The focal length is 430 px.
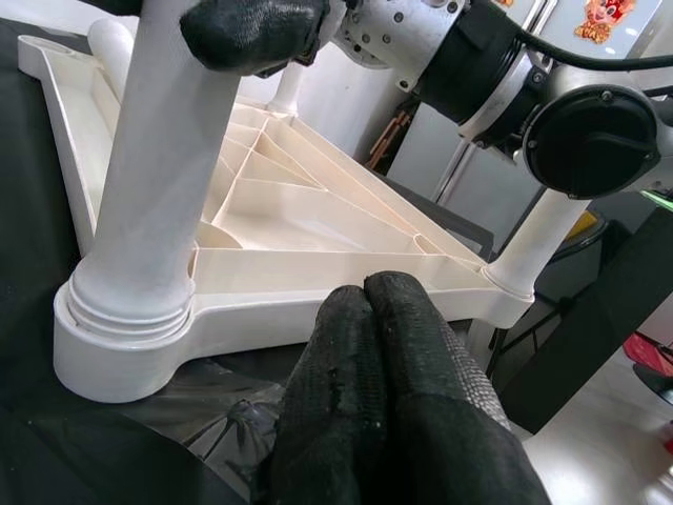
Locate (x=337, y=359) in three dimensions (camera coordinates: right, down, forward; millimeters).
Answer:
(0, 16, 65)

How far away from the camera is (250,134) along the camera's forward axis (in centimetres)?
46.5

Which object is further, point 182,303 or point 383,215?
point 383,215

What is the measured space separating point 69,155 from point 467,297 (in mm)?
302

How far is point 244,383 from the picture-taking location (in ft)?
0.732

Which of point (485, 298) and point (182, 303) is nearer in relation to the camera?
point (182, 303)

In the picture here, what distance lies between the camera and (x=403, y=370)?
6.3 centimetres

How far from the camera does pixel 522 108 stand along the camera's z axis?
235mm

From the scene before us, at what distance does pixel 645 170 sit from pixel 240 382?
0.240 metres

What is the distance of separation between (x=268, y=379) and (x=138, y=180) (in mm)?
127

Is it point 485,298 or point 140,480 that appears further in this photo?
point 485,298

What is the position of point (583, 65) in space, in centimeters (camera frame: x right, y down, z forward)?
(12.9, -10.0, 22.3)

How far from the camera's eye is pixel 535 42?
0.739ft

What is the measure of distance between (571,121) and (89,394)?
26.3cm

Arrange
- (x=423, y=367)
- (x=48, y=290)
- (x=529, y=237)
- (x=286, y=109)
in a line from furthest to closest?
(x=286, y=109), (x=529, y=237), (x=48, y=290), (x=423, y=367)

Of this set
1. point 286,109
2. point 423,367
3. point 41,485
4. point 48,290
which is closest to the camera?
point 423,367

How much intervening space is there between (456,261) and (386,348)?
0.317 metres

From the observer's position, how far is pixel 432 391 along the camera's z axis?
0.061 m

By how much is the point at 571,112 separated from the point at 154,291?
0.714 ft

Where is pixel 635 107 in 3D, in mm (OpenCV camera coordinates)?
(146, -73, 208)

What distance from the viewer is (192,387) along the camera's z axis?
0.691 feet

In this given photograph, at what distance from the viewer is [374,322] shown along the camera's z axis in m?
0.077

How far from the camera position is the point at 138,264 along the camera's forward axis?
168mm
